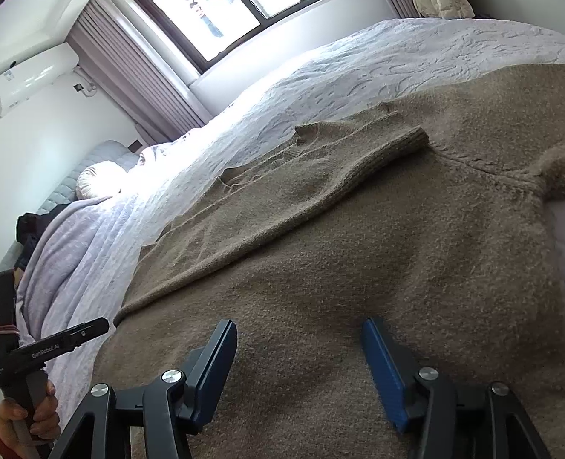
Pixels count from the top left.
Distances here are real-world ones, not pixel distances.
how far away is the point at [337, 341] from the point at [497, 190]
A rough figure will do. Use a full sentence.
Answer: In the real scene, the point at [497, 190] and the point at [337, 341] are separated by 10cm, point to point.
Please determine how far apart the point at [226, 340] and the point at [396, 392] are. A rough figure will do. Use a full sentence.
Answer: Measured point to point, the point at [226, 340] and the point at [396, 392] are 7cm apart.
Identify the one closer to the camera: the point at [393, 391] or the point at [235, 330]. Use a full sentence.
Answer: Measured from the camera, the closer of the point at [393, 391] and the point at [235, 330] is the point at [393, 391].
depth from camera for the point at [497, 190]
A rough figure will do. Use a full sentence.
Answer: Looking through the camera, the point at [497, 190] is about 9cm away.
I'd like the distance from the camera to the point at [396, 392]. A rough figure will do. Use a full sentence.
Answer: The distance from the camera to the point at [396, 392] is 6cm.
